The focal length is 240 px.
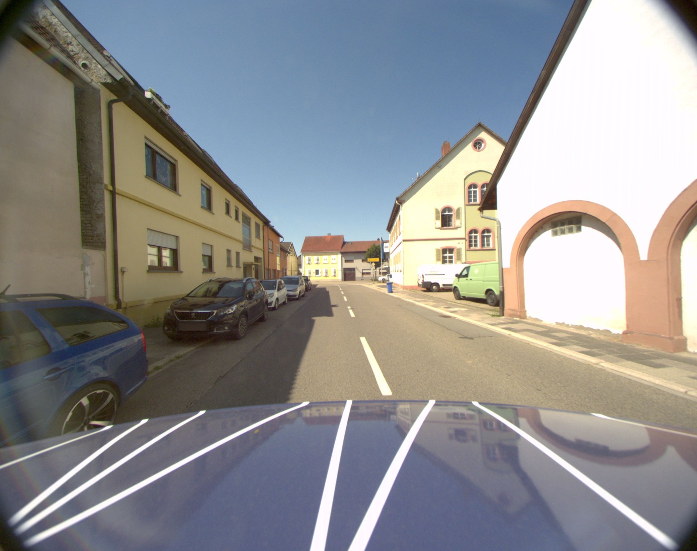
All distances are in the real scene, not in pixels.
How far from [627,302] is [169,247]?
13250 mm

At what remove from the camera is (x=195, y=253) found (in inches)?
426

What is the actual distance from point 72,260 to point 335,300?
11934mm

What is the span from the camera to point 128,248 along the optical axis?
7113mm

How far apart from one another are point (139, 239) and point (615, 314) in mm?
12604

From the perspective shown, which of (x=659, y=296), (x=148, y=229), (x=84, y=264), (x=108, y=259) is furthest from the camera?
(x=148, y=229)

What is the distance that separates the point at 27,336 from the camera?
1944mm

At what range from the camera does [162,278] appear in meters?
8.58

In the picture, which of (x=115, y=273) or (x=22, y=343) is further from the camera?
(x=115, y=273)

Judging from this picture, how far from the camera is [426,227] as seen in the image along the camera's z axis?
72.3 feet

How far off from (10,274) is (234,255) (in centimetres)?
1086

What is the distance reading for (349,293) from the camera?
71.0 feet

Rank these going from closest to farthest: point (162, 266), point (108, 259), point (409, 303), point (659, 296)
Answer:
1. point (659, 296)
2. point (108, 259)
3. point (162, 266)
4. point (409, 303)

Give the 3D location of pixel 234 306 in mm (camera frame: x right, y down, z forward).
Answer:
(-2893, 708, 6153)

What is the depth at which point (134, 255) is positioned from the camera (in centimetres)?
735

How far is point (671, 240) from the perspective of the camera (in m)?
4.22

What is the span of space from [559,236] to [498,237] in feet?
5.94

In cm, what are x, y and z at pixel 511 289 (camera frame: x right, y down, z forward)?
(522, 36, 792)

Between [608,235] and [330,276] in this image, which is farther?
[330,276]

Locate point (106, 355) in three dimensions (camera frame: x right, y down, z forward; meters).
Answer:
(-2.47, 0.79, 2.49)

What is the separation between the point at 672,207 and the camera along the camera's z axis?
4170 millimetres

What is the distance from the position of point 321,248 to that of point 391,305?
48.6 m

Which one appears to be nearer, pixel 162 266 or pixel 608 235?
pixel 608 235
